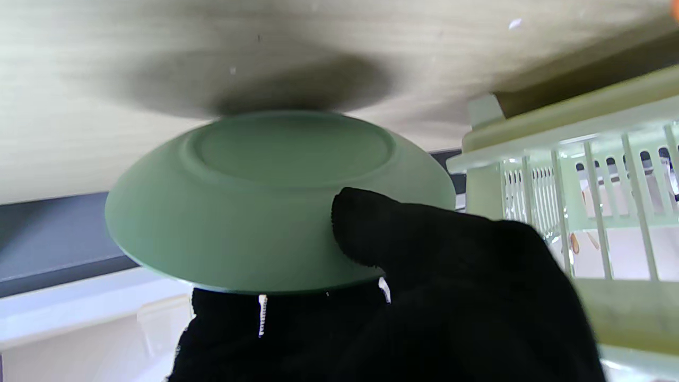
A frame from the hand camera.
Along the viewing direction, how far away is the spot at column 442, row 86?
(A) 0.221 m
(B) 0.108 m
(A) 0.221 m

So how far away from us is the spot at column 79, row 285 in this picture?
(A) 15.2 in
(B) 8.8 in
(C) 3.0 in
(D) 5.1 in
(A) 15.2 in

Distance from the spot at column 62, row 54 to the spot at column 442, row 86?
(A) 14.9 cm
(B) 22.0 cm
(B) 22.0 cm

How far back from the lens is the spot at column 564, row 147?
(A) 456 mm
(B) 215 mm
(B) 215 mm

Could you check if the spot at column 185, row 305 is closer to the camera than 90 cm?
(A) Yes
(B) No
(A) Yes

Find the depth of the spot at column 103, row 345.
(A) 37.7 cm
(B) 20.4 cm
(A) 37.7 cm

